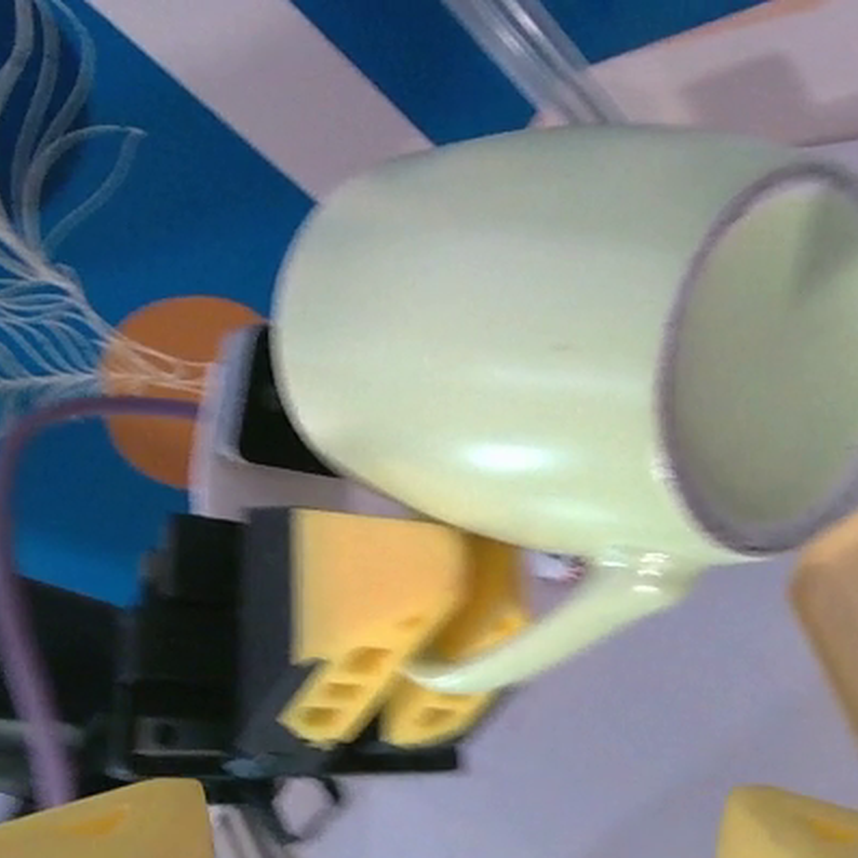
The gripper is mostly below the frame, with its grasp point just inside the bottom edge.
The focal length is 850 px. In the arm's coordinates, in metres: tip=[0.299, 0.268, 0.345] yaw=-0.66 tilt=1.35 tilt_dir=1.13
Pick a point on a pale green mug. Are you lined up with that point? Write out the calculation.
Pale green mug: at (608, 344)
Going straight down, the gripper lands: right of the image
Error right in the image ≈ 0.032 m (measured in the arm's xy plane; from this camera angle, the point appears left of the landing spot)
Error up in the image ≈ 0.057 m
Image right, in the arm's axes = (cos(yaw), sin(yaw)) = (cos(-0.66), sin(-0.66)) = (0.790, -0.613)
Image up, in the arm's axes = (-sin(yaw), cos(yaw)) = (0.613, 0.790)
Move = error right × image right + error up × image up = 0.032 × (0.790, -0.613) + 0.057 × (0.613, 0.790) = (0.060, 0.025) m
New position = tip + move = (0.299, 0.268) + (0.060, 0.025) = (0.359, 0.293) m
Length of the move = √(0.060² + 0.025²) = 0.065 m
Lined up (within 0.02 m)? 0.065 ≥ 0.02, so no
